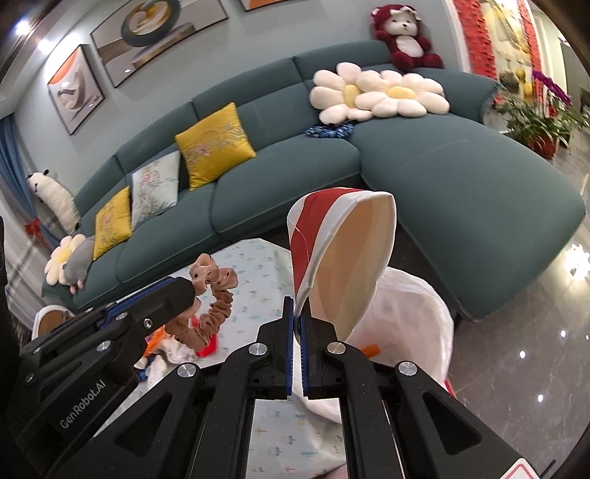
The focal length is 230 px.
Prompt: Does the gap between the lens and the spot at <328, 124> exceed 30 inches? Answer yes or no.
Response: yes

Prompt: Give the depth of the spot at <177, 206> relative to the camera. I need it in inches. Digits only.
Response: 43.2

Prompt: Is the spot at <208, 202> further back in the scene than the spot at <326, 432>? Answer yes or no.
Response: yes

Prompt: Verify: the spot at <412, 231> has smaller depth from the camera than the spot at <162, 95>. Answer yes or no.
Response: yes

